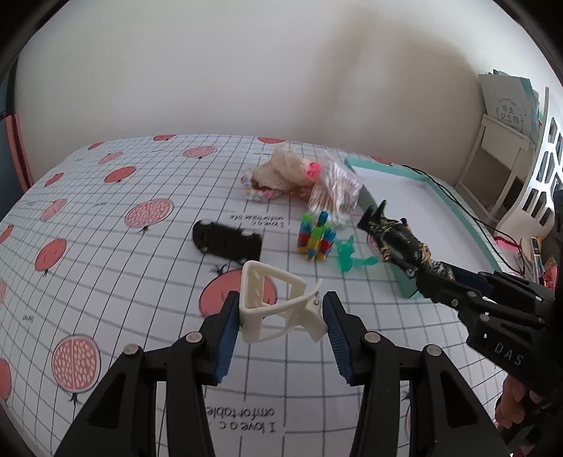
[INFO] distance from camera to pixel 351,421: 11.4 cm
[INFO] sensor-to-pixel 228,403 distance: 11.9 cm
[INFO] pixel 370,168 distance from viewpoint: 39.5 cm
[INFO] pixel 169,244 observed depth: 21.8 cm
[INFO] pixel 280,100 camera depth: 47.3 cm
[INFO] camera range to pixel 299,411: 12.1 cm
